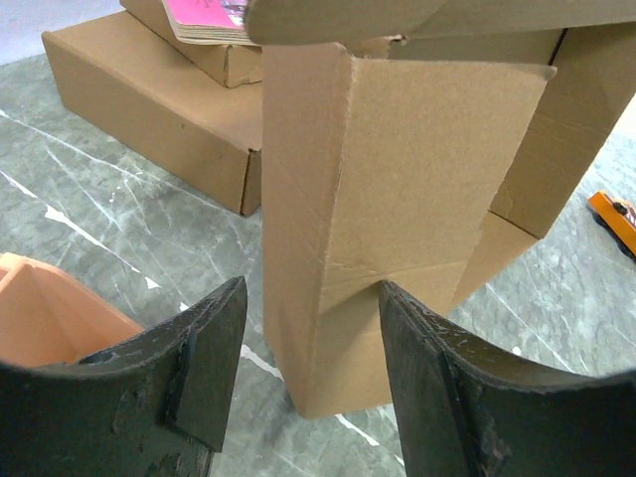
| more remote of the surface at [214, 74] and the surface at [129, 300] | surface at [214, 74] |
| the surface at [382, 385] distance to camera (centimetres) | 20 |
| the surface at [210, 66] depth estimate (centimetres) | 28 |
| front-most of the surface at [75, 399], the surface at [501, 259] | surface at [75, 399] |
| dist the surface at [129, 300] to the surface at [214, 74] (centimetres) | 17 |
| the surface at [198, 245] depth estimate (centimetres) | 27 |
